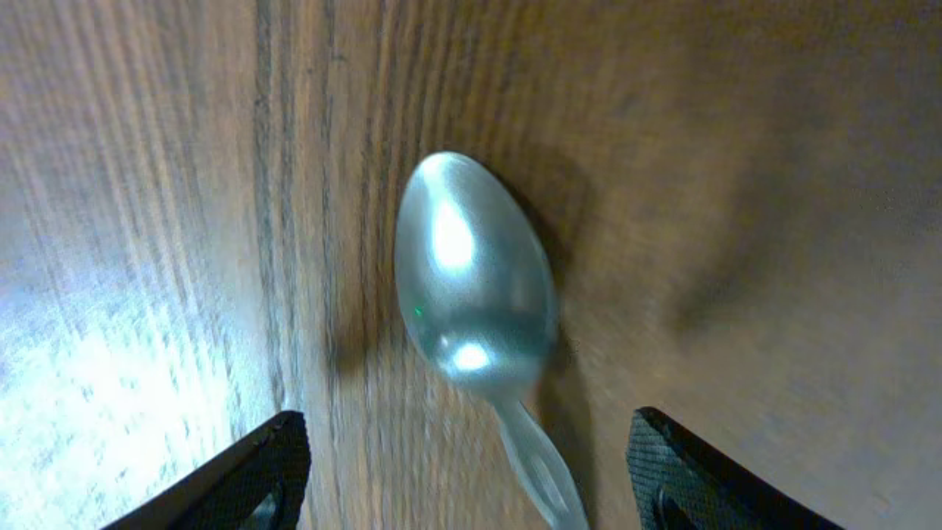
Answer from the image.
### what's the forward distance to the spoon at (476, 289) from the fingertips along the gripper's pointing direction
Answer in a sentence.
In the gripper's forward direction, the gap from the tips to the spoon at (476, 289) measures 0.007 m.

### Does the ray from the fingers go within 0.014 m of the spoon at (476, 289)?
nope

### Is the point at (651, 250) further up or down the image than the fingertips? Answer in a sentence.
In the image, the point at (651, 250) appears further up.

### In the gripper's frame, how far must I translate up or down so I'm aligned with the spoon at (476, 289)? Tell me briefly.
It's 0.030 m up.

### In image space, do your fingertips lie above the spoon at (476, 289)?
Nope.

